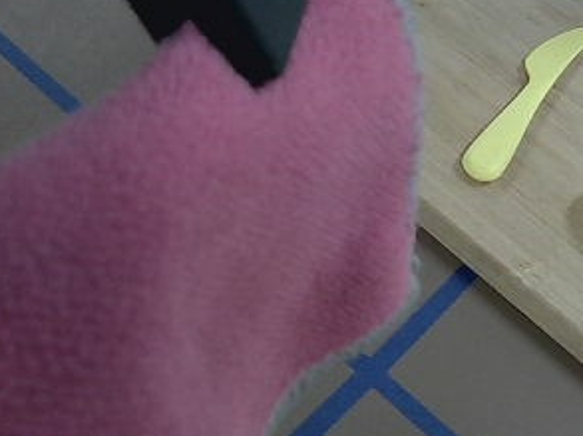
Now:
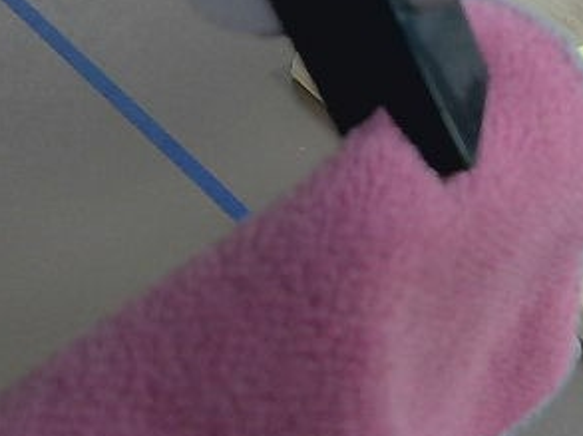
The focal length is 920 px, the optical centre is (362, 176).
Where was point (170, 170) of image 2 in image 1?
hidden
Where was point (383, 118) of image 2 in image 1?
moved
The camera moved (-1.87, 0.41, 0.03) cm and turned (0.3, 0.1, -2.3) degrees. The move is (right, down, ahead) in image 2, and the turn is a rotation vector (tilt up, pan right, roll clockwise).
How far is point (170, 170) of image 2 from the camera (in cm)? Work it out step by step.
In image 1: hidden, so can't triangulate
Depth ≈ 44.4 cm
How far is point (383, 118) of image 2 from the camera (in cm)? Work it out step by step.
In image 1: it moved, so can't triangulate
Depth ≈ 11.9 cm
